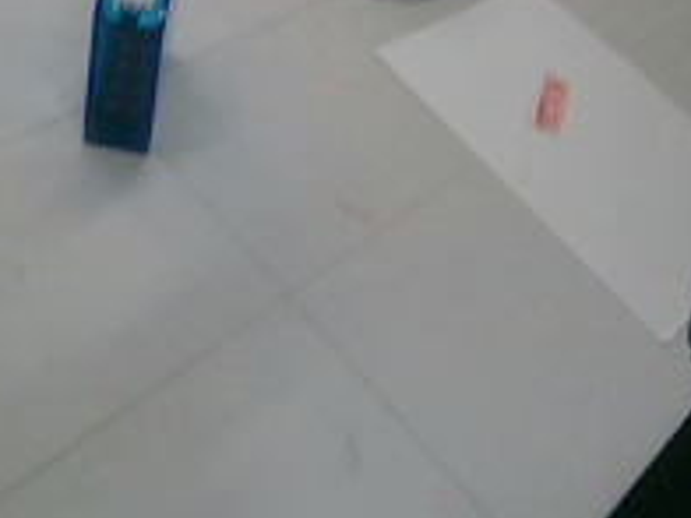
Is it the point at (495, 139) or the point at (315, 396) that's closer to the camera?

The point at (315, 396).

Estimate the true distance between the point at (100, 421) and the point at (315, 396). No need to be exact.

60 millimetres.

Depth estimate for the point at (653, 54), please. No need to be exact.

356 millimetres.

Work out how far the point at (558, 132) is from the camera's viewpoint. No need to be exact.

308 millimetres.

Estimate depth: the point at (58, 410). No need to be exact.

189 millimetres.

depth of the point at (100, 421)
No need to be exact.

191 millimetres.

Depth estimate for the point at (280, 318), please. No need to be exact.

225 millimetres.

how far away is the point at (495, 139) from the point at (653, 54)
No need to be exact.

111 millimetres.

